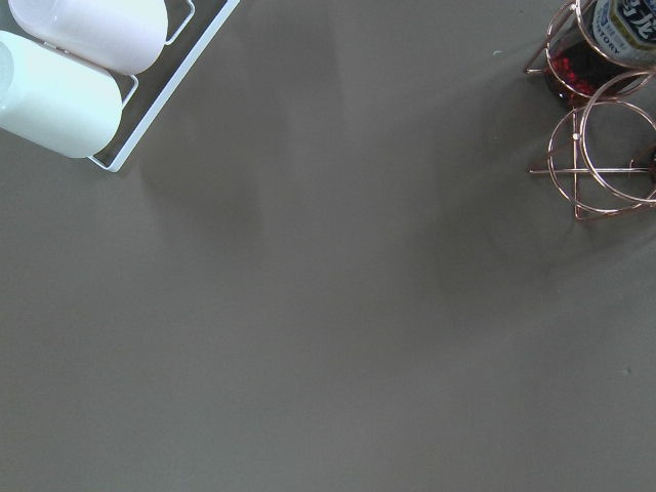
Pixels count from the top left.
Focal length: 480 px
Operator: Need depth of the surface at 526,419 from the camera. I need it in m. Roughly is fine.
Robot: 0.41m.
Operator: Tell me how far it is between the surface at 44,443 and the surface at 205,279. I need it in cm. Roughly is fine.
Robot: 22cm.
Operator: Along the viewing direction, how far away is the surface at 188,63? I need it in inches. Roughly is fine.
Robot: 18in.
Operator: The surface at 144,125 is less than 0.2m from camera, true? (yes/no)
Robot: No.
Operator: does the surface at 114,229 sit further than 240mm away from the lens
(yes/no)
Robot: Yes.
